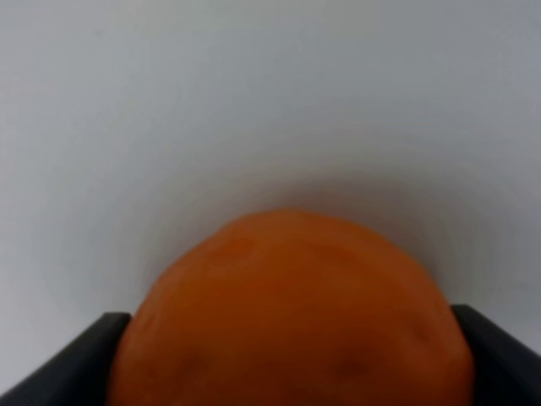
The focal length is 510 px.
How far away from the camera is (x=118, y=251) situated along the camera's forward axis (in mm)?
135

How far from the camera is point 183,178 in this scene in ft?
0.42

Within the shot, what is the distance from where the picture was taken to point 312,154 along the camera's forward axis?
127 millimetres

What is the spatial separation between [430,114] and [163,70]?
6.5 centimetres

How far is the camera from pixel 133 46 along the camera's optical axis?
0.399 feet

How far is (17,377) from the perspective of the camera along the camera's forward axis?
0.293ft

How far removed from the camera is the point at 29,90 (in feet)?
0.41

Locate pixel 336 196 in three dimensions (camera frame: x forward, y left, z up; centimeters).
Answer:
(13.0, -1.7, 0.3)

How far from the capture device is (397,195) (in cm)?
13.0

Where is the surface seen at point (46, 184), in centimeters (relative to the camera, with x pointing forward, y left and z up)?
(13.0, 5.6, 0.6)

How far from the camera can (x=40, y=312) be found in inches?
5.55

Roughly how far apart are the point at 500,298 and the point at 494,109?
0.05 meters

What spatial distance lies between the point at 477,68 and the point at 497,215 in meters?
0.04

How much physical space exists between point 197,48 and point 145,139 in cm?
2.6
